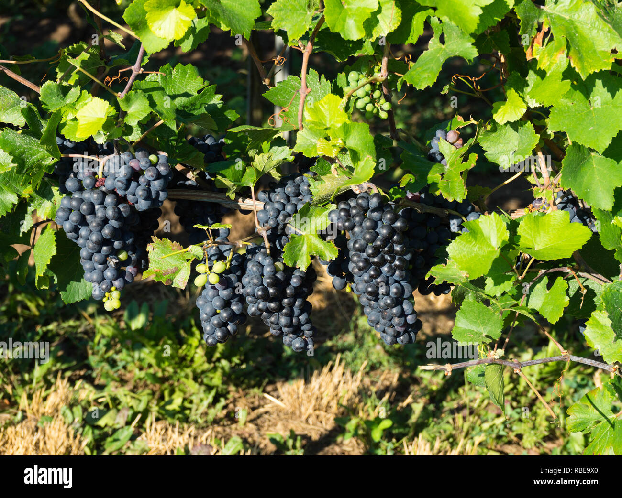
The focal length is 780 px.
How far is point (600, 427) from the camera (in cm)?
83.8
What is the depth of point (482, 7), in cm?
74.9
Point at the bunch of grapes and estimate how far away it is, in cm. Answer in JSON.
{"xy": [379, 265], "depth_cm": 82.3}
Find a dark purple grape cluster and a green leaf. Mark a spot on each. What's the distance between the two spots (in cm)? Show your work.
Dark purple grape cluster: at (103, 219), depth ~ 83.2 cm
Green leaf: at (551, 235), depth ~ 79.4 cm
Gap across the image ~ 46.5 cm
Depth gap = 83.2 - 79.4 = 3.8 cm
Total distance = sqrt(gap across the image**2 + depth gap**2) = sqrt(46.5**2 + 3.8**2) = 46.7 cm
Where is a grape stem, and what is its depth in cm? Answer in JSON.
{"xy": [521, 364], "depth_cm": 82.2}
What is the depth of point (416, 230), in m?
0.864
